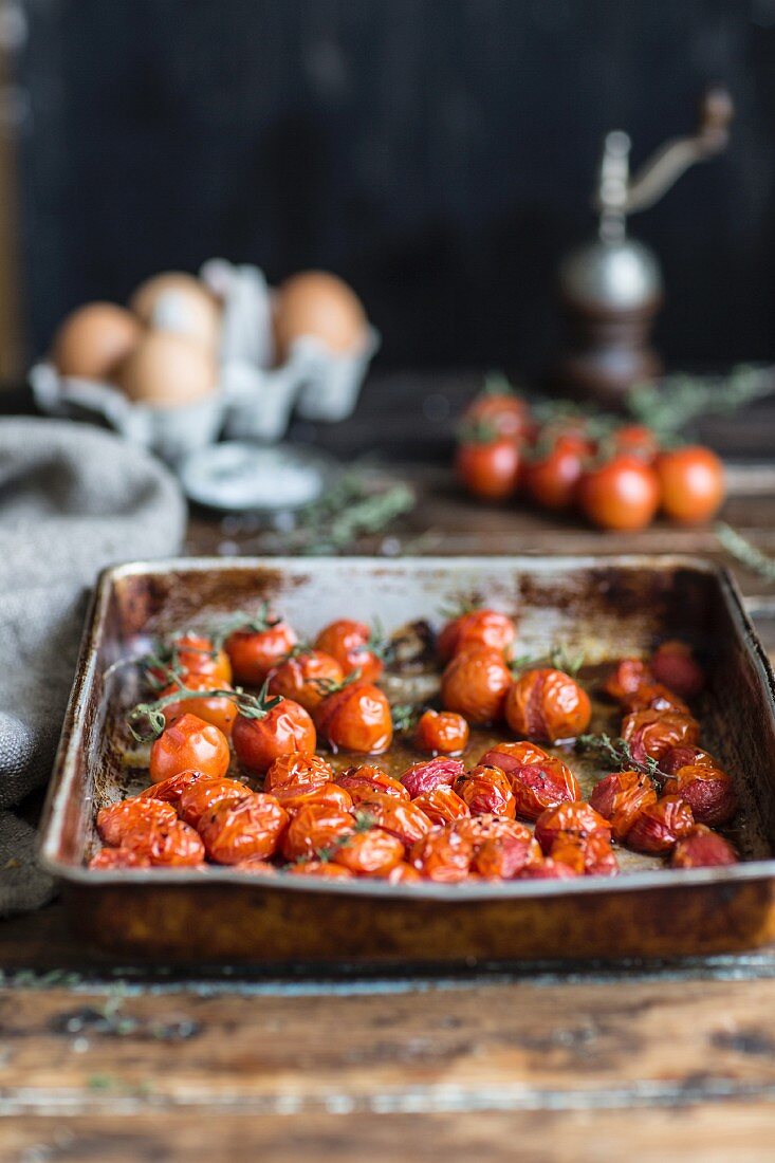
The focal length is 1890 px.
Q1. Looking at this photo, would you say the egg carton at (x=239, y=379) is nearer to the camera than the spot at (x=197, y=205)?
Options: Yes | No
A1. Yes

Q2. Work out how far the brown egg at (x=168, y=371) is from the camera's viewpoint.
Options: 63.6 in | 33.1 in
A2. 33.1 in

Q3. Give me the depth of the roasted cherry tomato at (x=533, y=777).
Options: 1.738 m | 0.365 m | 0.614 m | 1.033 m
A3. 0.614 m

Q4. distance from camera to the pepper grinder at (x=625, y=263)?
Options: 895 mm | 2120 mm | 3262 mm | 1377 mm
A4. 895 mm

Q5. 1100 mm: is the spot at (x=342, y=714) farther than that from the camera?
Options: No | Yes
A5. No

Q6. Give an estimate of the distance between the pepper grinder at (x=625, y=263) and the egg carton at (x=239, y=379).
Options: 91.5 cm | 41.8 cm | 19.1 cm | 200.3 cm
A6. 19.1 cm

